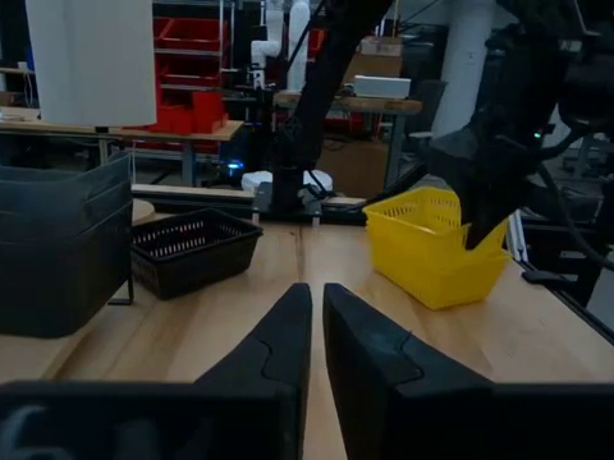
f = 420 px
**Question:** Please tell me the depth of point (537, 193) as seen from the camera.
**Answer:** 416 mm

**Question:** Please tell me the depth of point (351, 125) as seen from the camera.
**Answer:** 2690 mm

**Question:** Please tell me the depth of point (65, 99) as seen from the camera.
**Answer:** 552 mm

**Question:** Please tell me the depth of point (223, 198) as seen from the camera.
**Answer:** 841 mm

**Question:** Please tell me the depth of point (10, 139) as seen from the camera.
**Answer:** 3185 mm

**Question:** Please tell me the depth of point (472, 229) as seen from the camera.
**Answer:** 462 mm

